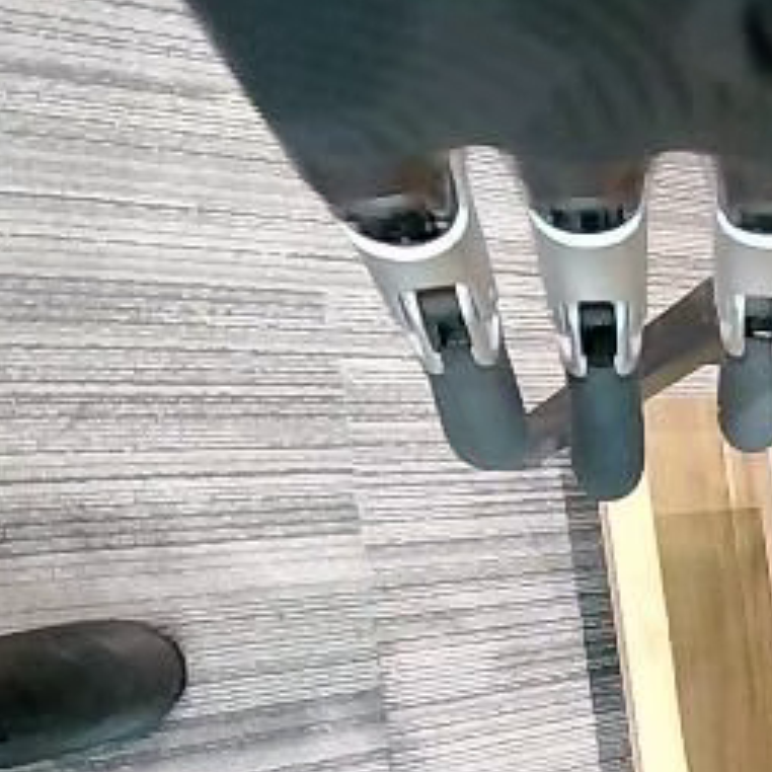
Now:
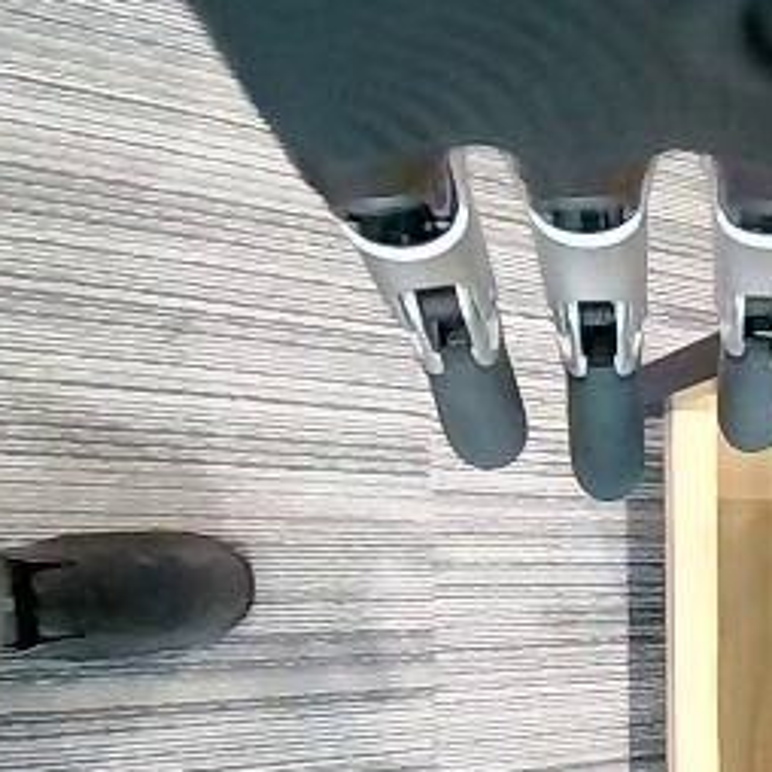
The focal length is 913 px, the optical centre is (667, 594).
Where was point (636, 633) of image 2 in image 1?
[596, 666]
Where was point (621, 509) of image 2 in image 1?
[565, 542]
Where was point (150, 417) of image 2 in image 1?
[59, 508]
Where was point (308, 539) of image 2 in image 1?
[238, 612]
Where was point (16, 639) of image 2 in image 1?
out of view
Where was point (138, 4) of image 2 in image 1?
[4, 99]
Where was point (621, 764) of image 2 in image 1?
out of view
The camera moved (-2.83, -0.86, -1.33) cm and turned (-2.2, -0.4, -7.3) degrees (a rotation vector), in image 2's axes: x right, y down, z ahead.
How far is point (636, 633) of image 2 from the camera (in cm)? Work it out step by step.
In image 1: (596, 666)
Lens distortion: small
Without the rotation = (596, 666) rotated by (2.2, 0.4, 7.3) degrees = (596, 622)
Shift in x = 596 - 636 = -40 px
Pixels from centre = 596 - 667 = -71 px
Depth = (focal length × move right - pixels from centre × move ahead) / shift = (913 × (-2.83) - (-71) × (-1.33)) / (-40) = (-2583.79 - 94.43) / (-40) = -2678.22 / (-40) = 67.0 cm
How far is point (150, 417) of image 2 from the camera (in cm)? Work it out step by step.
In image 1: (59, 508)
Lens distortion: small
Without the rotation = (59, 508) rotated by (2.2, 0.4, 7.3) degrees = (83, 397)
Shift in x = 83 - 150 = -67 px
Pixels from centre = 83 - 667 = -584 px
Depth = (focal length × move right - pixels from centre × move ahead) / shift = (913 × (-2.83) - (-584) × (-1.33)) / (-67) = (-2583.79 - 776.72) / (-67) = -3360.51 / (-67) = 50.2 cm
